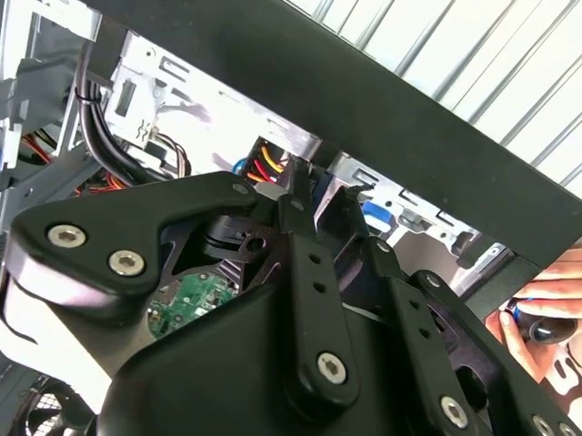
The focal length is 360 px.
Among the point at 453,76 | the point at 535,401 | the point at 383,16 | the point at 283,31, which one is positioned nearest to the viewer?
the point at 535,401

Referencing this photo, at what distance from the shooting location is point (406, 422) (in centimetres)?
7.0

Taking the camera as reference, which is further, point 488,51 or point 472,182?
point 488,51

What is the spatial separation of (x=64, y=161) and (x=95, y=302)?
20.3 cm

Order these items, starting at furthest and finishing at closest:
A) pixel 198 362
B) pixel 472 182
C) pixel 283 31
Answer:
pixel 472 182, pixel 283 31, pixel 198 362

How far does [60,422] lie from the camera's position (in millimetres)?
345

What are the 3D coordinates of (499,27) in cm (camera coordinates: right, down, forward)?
(16.4, -14.7, 27.8)

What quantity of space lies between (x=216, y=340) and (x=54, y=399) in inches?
16.08

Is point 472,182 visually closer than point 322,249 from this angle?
No

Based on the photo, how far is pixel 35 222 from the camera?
0.219ft

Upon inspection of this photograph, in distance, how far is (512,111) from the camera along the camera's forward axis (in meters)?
0.31

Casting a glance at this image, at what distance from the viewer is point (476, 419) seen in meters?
0.07

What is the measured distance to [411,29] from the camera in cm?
27.9

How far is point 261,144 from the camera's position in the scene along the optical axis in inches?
7.04

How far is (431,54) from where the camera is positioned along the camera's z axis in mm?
288

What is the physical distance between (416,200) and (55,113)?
28.7 cm

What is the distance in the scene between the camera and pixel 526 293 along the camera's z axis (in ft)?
1.19

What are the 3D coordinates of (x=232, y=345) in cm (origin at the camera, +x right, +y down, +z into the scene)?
(-1.1, 2.4, 6.7)

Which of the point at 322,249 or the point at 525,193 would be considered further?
the point at 525,193

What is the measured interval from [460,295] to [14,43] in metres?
0.24

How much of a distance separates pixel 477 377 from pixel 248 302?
0.07 m

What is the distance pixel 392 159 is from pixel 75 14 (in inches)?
5.24

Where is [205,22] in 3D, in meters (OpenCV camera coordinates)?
(-0.030, -0.070, 0.128)
